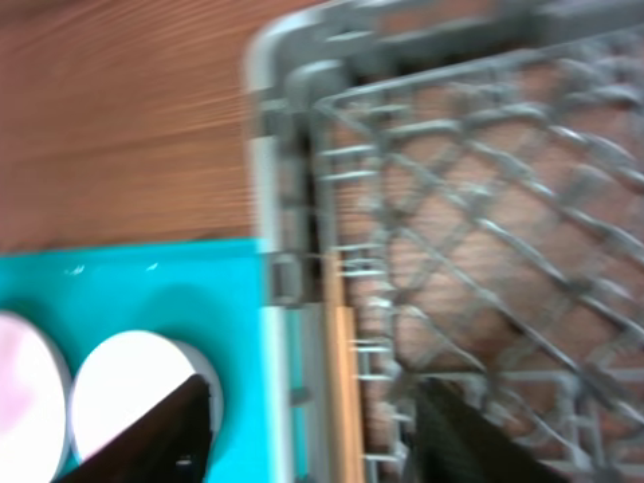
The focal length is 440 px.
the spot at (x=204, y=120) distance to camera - 15 in
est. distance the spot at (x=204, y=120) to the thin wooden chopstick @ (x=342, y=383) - 10 in
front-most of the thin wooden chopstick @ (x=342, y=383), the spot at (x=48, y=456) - the thin wooden chopstick @ (x=342, y=383)
